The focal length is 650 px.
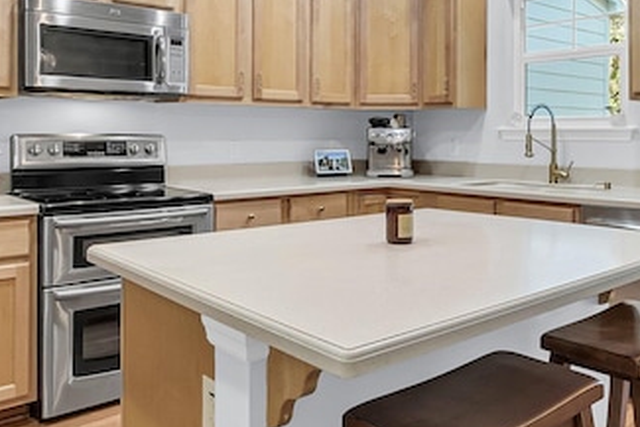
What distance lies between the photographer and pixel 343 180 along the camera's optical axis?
4240 millimetres

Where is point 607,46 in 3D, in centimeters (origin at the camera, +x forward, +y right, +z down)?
(373, 173, -101)

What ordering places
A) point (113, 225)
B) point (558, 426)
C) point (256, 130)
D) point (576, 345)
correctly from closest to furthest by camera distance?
point (558, 426) → point (576, 345) → point (113, 225) → point (256, 130)

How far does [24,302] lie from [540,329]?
2.13 metres

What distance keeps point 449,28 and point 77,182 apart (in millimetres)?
2444

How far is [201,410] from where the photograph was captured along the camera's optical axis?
1523 millimetres

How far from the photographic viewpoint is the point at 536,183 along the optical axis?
3990 millimetres

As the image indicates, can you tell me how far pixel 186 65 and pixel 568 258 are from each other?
2.46 metres

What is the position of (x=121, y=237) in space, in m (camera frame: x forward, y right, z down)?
(3.05, -0.90, 0.10)

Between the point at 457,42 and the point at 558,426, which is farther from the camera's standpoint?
the point at 457,42

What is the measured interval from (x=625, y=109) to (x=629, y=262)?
7.88 ft

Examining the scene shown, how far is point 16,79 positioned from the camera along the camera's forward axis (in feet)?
9.86

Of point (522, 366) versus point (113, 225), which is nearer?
point (522, 366)

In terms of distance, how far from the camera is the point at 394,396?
50.0 inches

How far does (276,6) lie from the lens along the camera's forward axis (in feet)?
12.9

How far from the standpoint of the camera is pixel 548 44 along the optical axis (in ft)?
13.2

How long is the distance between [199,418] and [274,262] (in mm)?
381

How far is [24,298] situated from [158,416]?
1463 mm

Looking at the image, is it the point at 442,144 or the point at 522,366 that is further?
the point at 442,144

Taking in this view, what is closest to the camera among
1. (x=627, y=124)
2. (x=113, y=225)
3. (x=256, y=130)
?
(x=113, y=225)

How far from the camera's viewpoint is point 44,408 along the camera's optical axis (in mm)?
2939

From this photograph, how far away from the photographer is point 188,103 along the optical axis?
3.81 meters

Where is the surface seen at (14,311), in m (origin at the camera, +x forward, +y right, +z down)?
(2.86, -1.27, 0.40)
